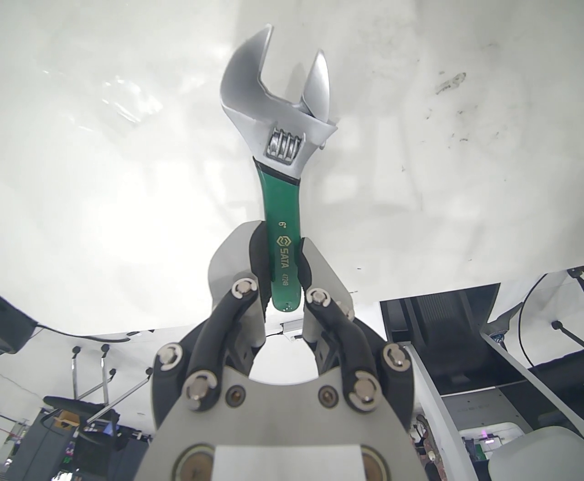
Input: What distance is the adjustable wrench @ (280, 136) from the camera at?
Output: 3.6in
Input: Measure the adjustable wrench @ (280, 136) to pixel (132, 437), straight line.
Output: 197.8in
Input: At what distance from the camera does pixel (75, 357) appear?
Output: 66.2in
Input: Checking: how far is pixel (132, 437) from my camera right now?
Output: 125.4in
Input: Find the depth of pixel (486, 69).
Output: 3.2in
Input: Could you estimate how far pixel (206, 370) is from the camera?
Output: 2.4in
